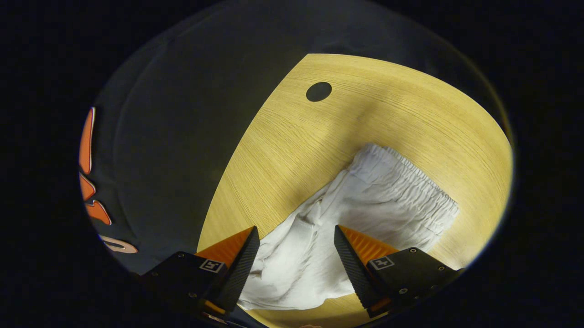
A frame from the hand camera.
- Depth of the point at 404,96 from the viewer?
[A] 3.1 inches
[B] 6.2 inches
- [B]
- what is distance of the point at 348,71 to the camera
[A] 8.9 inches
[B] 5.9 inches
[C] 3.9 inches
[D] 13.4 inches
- [A]
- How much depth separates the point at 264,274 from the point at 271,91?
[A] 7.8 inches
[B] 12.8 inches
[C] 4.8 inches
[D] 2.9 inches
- [C]
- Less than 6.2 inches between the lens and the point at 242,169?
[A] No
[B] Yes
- [A]
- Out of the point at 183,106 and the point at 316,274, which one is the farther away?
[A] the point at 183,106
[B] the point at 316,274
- [A]
